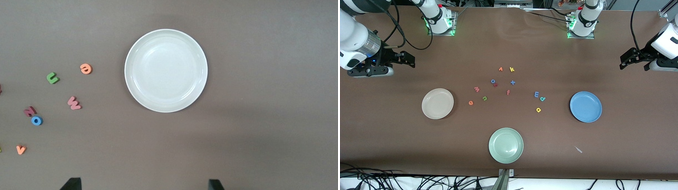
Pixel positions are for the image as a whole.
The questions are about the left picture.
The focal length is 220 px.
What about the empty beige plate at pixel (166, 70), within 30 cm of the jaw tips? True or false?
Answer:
False
